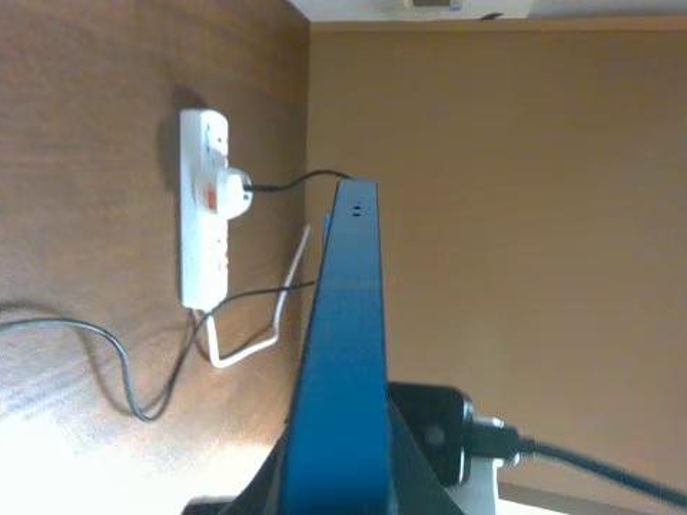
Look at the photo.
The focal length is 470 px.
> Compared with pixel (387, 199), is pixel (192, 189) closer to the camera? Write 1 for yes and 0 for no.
1
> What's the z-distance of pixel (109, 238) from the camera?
38.6 cm
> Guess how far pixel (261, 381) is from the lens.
74.9 cm
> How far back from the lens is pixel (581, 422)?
82.2 cm
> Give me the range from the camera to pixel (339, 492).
6.4 cm
